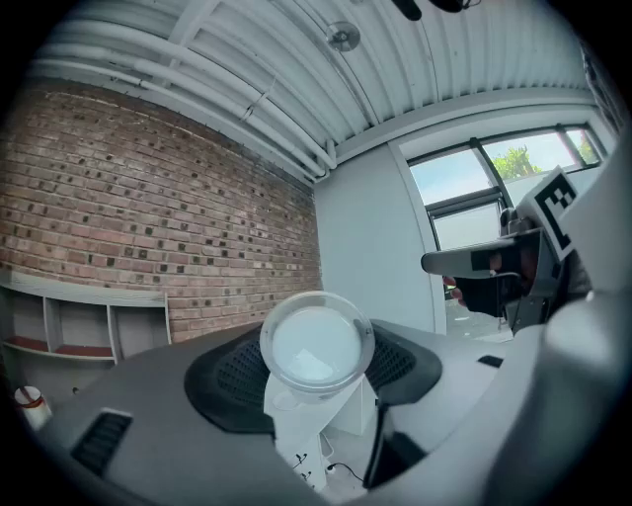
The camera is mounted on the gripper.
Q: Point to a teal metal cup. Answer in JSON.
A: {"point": null}
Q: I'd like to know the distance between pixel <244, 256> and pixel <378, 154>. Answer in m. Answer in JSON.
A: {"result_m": 1.67}
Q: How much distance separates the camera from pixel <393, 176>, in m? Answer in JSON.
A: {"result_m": 1.29}
